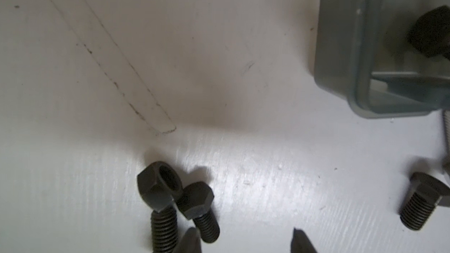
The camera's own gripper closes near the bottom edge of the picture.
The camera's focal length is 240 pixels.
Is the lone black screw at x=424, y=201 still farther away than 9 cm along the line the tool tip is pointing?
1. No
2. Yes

1.

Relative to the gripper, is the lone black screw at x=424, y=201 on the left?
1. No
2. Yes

1.

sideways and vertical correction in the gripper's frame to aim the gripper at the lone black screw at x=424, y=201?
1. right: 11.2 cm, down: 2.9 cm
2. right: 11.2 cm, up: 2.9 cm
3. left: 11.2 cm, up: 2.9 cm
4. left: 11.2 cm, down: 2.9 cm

1.

